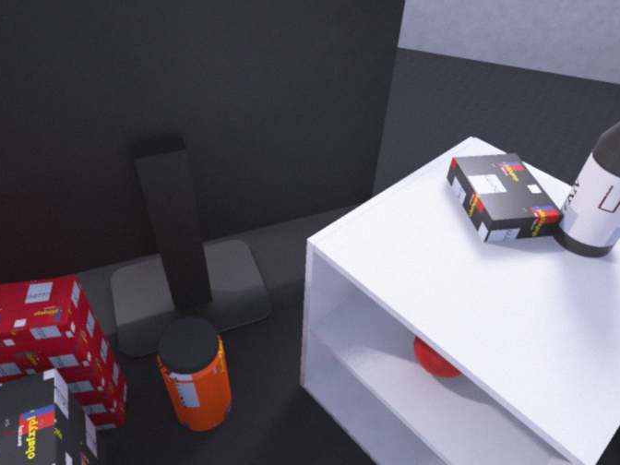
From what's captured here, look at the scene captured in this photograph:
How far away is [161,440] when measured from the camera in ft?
1.859

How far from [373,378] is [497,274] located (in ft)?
0.541

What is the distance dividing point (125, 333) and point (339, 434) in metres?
0.321

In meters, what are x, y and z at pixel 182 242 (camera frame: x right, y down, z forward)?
(-0.162, 0.012, 0.600)

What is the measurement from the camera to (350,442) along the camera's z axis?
0.574 metres

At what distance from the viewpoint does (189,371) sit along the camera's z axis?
18.79 inches

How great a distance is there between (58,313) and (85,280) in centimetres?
32.4

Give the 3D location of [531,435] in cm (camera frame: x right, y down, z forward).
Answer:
(20.9, 19.2, 44.6)

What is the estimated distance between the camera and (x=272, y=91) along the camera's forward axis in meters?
0.535

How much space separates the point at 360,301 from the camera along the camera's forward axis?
550mm

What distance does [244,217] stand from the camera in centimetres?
64.9

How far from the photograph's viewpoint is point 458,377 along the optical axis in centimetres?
48.6

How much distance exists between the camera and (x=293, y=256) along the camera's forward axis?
2.581 feet

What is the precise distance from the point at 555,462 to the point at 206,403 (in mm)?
347

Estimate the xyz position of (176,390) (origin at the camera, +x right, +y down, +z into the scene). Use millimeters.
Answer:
(-142, 168, 504)

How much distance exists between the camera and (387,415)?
1.937ft

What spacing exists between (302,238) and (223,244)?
0.134 m
